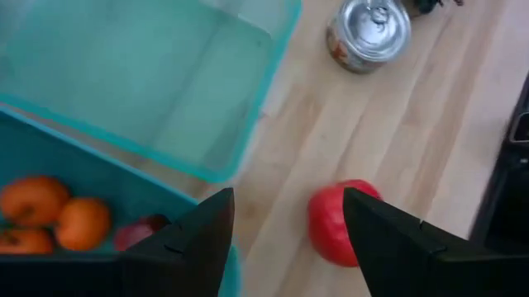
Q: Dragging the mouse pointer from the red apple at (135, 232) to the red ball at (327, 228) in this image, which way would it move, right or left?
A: right
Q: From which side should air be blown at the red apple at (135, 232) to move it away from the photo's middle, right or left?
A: right
